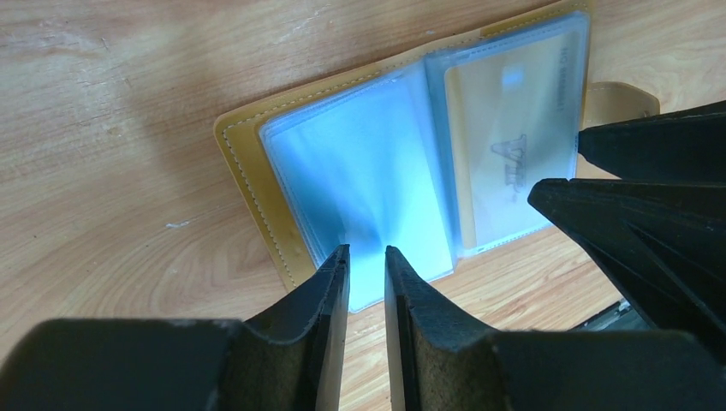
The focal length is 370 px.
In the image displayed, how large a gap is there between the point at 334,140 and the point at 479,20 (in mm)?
73

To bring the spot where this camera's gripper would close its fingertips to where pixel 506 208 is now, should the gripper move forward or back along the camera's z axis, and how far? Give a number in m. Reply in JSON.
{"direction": "forward", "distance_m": 0.020}

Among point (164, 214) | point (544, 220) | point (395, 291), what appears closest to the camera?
point (395, 291)

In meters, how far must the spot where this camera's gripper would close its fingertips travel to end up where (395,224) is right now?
0.017

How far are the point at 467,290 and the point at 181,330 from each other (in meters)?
0.196

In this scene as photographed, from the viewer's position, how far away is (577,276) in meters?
0.256

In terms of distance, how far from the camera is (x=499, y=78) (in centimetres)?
13.7

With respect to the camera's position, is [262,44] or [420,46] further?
[420,46]

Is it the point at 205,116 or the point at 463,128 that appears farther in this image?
the point at 463,128

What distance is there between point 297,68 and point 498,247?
0.144 meters

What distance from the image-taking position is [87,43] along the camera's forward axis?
0.313ft

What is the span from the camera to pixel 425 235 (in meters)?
0.165

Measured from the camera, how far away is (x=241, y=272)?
144 millimetres

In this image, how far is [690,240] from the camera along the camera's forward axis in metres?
0.103

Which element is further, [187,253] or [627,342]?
[187,253]

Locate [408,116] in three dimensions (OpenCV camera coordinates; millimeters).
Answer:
(14, -34, 137)

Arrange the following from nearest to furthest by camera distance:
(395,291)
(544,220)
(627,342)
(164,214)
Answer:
(627,342)
(395,291)
(164,214)
(544,220)

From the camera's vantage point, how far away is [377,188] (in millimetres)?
144

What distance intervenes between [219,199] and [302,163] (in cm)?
3.1

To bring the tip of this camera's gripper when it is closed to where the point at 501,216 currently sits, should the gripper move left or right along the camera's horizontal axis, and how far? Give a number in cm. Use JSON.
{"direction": "right", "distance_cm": 6.2}

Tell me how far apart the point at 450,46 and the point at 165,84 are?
3.81 inches

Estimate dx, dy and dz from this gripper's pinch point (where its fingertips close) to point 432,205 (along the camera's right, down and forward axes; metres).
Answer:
(0.028, -0.019, 0.010)

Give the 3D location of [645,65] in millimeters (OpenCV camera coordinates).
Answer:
(143, -74, 189)

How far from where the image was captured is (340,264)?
119 millimetres

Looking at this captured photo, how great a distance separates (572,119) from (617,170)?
2.9 centimetres

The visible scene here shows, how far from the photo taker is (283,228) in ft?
0.461

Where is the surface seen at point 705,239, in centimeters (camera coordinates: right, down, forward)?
(9.1, 0.8, 9.9)
